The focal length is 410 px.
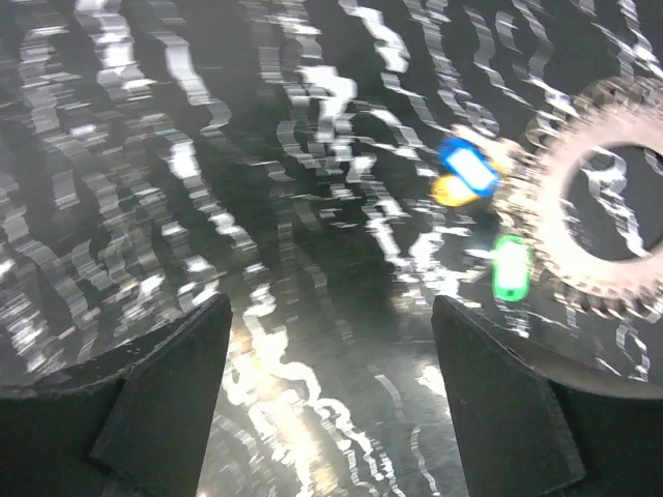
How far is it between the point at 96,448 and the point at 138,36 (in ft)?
1.100

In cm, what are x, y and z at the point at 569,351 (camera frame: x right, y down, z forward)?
(17.8, 7.5, 30.6)

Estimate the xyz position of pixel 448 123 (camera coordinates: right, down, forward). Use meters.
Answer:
(0.084, -0.096, 0.301)

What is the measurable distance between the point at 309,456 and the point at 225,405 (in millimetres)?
78

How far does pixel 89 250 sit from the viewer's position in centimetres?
32.2

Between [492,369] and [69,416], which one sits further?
[492,369]

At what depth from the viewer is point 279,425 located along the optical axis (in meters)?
0.321

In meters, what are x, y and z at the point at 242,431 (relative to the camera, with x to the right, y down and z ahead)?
(-0.074, 0.143, 0.323)

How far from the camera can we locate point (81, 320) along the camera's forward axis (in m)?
0.325

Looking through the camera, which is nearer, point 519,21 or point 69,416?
point 69,416

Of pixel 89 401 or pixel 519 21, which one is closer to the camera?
pixel 89 401

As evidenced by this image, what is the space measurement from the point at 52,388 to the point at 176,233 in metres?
0.263

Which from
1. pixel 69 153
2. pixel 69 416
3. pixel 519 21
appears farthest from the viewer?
pixel 69 153

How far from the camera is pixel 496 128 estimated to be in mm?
299

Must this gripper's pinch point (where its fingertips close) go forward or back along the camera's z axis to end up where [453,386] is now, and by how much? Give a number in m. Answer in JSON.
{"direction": "back", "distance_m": 0.023}

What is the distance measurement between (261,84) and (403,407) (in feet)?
0.891

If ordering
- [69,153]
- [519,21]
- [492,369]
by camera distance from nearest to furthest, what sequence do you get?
[492,369]
[519,21]
[69,153]

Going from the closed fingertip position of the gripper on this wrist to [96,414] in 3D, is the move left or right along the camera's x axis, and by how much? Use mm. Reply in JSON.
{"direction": "left", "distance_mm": 38}

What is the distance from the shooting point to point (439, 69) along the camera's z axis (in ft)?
0.983

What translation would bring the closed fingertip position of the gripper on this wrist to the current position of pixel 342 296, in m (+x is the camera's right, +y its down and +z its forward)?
(0.007, 0.014, 0.163)

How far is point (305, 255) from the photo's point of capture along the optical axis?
312mm

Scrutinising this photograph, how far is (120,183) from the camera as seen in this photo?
317 millimetres

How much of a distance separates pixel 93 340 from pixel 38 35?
9.60 inches

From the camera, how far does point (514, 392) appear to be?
3.28 inches

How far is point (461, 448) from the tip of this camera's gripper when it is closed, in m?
0.063

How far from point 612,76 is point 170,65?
33.1cm

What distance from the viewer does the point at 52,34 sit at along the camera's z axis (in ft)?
1.031
